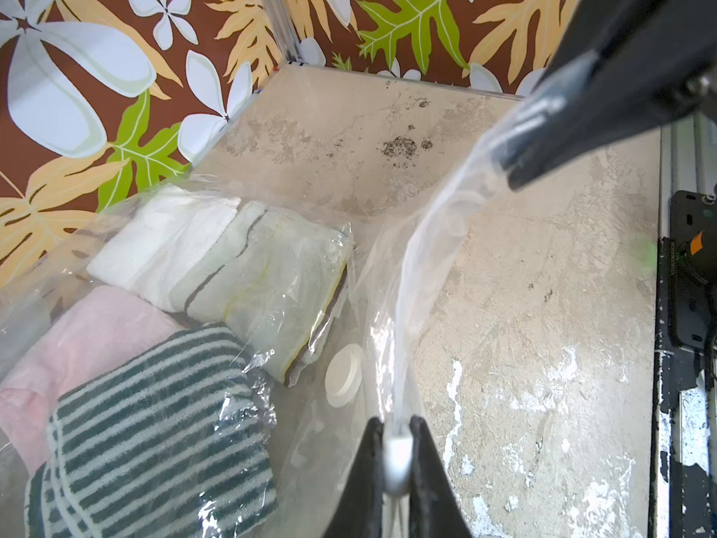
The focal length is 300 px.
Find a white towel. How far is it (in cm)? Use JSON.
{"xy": [146, 258], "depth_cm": 38.9}
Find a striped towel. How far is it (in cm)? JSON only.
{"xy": [158, 466], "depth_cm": 27.4}
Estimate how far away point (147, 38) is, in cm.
45.3
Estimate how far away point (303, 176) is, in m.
0.49
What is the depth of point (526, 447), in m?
0.29
